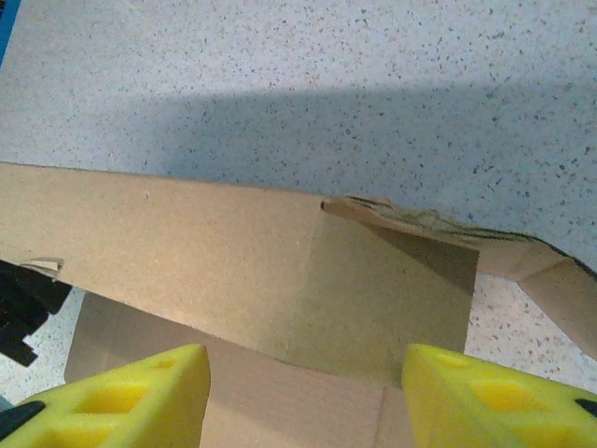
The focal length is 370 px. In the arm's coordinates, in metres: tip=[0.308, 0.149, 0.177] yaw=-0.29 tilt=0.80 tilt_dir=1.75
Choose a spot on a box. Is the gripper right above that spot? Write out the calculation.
Box: at (324, 285)
Spot straight below the gripper: (327, 357)
Error right in the image ≈ 0.000 m
Error up in the image ≈ 0.021 m
Image right, in the arm's axes = (cos(yaw), sin(yaw)) = (cos(-0.29), sin(-0.29)) = (0.958, -0.286)
Image up, in the arm's axes = (-sin(yaw), cos(yaw)) = (0.286, 0.958)
Move = error right × image right + error up × image up = 0.000 × (0.958, -0.286) + 0.021 × (0.286, 0.958) = (0.006, 0.020) m
Target = tip + move = (0.308, 0.149) + (0.006, 0.020) = (0.314, 0.169) m
Length of the move = √(0.006² + 0.020²) = 0.021 m
Lined up (within 0.02 m)? 0.021 ≥ 0.02, so no
